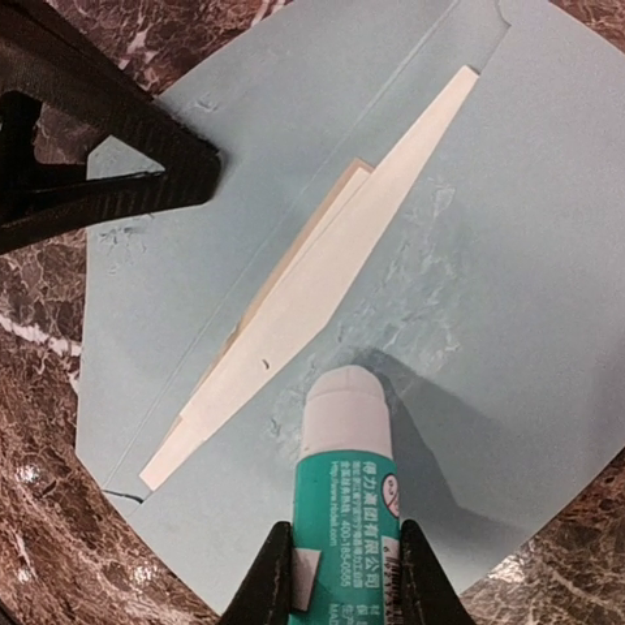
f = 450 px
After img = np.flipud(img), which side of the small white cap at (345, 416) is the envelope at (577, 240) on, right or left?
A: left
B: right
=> B
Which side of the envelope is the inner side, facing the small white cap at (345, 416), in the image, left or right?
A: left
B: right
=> A
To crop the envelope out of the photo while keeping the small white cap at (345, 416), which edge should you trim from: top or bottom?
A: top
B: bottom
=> A
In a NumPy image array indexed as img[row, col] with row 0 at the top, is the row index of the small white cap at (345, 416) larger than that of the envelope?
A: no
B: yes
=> B
